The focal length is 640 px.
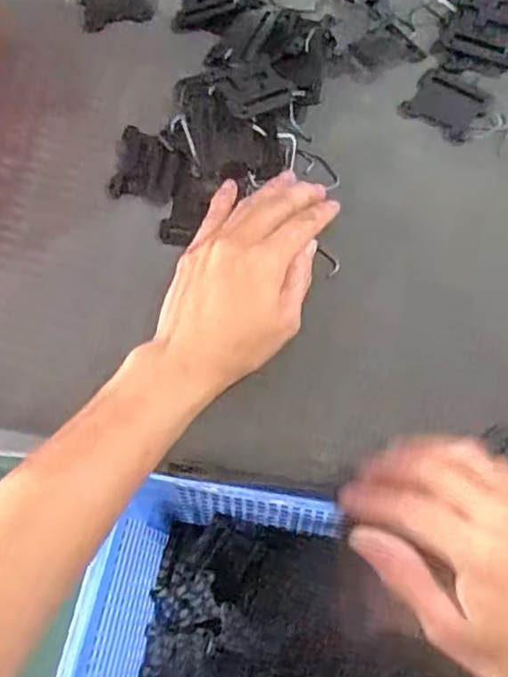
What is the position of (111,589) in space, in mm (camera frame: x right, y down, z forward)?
(-89, 157, 405)

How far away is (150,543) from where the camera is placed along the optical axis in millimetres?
444

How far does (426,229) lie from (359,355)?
9.4 centimetres

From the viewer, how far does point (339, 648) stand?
0.422 meters

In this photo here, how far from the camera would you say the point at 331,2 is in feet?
1.567

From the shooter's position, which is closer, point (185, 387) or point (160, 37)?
point (185, 387)

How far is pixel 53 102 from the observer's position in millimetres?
455

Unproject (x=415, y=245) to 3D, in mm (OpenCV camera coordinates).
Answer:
(100, -58, 393)

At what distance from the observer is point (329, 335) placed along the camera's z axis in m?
0.377

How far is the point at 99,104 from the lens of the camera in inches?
17.81

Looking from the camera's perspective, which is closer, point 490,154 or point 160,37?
point 490,154

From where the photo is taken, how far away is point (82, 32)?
0.484 meters

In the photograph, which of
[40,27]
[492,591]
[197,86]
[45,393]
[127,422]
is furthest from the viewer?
[40,27]

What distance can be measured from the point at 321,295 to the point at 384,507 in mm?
135

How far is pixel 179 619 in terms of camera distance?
17.65 inches

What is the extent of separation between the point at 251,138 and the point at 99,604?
0.998ft

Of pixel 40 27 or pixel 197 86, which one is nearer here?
pixel 197 86

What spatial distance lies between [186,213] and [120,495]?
7.39 inches

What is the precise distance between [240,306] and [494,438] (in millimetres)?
156

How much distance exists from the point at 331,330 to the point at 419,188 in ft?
0.375

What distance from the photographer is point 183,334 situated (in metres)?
0.347

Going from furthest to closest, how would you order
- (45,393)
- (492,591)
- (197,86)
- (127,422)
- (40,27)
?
(40,27)
(197,86)
(45,393)
(127,422)
(492,591)

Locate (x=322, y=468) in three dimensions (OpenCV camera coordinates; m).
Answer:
(0.038, 0.072, 0.354)
